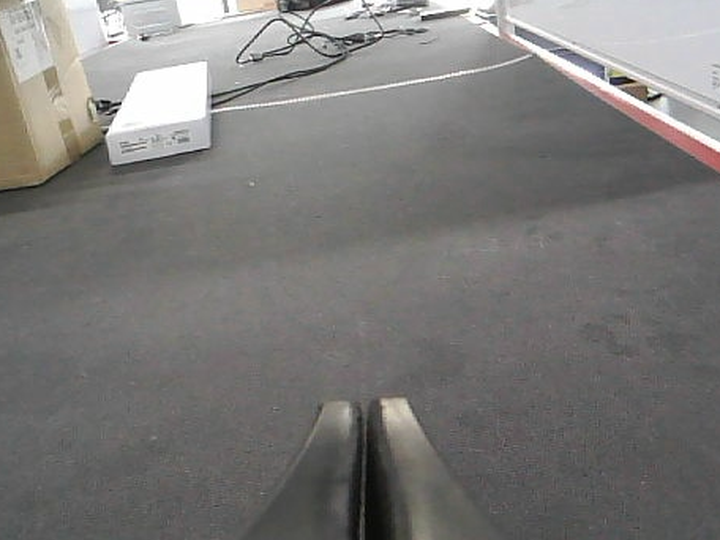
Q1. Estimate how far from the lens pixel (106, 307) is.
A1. 65.4 cm, roughly.

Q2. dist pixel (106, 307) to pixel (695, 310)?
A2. 45.0 cm or so.

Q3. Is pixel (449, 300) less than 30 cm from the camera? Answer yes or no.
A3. No

